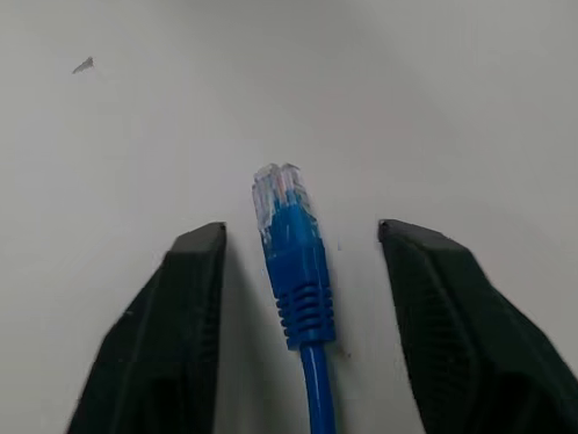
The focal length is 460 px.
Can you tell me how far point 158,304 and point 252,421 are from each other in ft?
0.133

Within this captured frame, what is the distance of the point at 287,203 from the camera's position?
0.107 metres

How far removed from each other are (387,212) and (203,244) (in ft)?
0.163

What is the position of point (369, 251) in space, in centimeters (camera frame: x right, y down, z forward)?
(1.9, 0.8, 11.1)

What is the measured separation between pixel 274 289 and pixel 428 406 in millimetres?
38

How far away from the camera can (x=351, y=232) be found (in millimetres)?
113

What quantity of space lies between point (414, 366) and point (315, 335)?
0.020 metres

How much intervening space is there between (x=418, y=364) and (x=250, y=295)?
0.039 m

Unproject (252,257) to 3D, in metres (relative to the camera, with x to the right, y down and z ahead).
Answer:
(-0.009, 0.009, 0.108)

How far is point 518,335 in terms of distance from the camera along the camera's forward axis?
0.215 ft

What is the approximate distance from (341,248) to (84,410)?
6.7 cm

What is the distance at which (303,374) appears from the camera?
0.099 meters

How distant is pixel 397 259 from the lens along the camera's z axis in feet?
0.308

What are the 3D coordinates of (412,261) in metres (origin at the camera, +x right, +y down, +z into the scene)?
(0.022, 0.008, 0.083)

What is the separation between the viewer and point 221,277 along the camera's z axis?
0.311 ft

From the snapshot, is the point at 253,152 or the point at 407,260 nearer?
the point at 407,260

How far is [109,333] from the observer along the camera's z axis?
0.068 m

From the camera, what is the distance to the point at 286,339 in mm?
99

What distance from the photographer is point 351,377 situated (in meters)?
0.100
